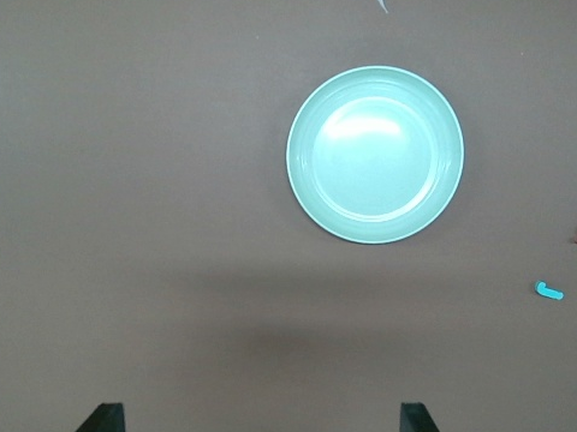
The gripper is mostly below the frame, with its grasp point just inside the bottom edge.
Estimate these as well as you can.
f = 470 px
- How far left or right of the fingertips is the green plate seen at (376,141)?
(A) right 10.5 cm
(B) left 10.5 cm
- A
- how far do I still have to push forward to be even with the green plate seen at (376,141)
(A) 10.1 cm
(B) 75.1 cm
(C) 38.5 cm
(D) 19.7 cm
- C
